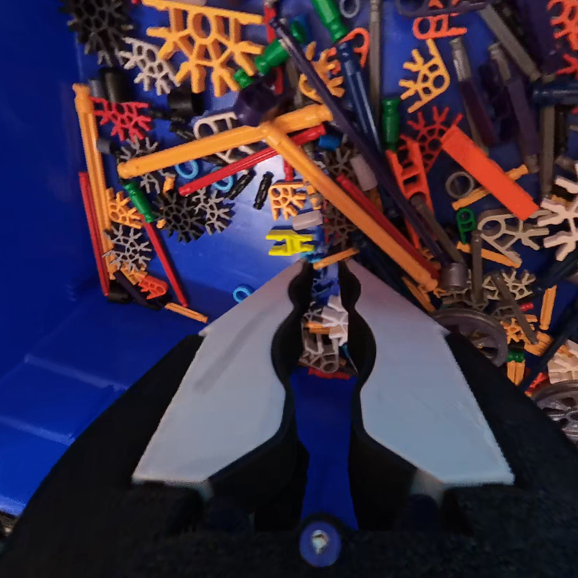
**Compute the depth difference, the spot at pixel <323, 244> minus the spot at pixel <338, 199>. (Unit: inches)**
Roughly 1.1 inches

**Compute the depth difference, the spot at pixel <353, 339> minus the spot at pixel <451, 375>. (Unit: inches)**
Roughly 1.0 inches

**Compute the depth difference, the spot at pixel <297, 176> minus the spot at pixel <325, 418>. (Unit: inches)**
Roughly -1.3 inches

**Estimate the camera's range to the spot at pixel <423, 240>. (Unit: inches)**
Roughly 5.3 inches

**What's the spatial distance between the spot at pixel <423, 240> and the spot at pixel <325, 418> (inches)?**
Roughly 3.8 inches

